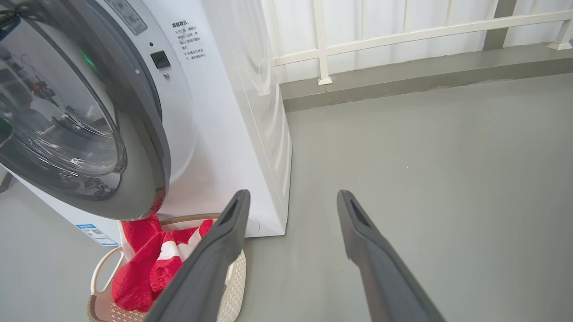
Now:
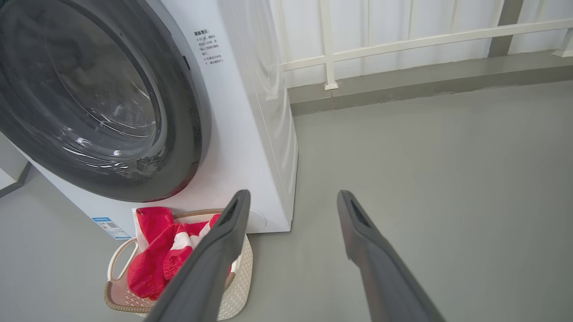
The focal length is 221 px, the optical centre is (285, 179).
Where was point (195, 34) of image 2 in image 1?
[173, 25]
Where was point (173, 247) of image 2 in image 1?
[160, 258]
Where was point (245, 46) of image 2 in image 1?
[231, 39]
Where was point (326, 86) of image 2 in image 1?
[319, 82]
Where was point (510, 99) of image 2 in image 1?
[506, 93]
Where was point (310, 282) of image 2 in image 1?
[306, 289]
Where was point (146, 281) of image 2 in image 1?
[132, 293]
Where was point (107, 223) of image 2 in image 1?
[92, 230]
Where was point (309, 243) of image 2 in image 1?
[305, 247]
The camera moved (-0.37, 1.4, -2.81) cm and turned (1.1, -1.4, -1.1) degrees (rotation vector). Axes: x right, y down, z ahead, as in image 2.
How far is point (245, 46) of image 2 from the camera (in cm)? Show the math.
Match in image 1: (231, 39)
Lens distortion: small
With the camera's turn undone = (231, 39) rotated by (-1.1, 1.4, 1.1) degrees = (240, 45)
Shift in x = 240 - 245 = -5 px, too small to triangulate
Depth ≈ 38.0 cm
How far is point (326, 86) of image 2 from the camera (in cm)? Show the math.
Match in image 1: (319, 82)
Lens distortion: small
With the camera's turn undone = (319, 82) rotated by (-1.1, 1.4, 1.1) degrees = (326, 87)
Shift in y = 87 - 86 = 1 px, too small to triangulate
Depth ≈ 121.5 cm
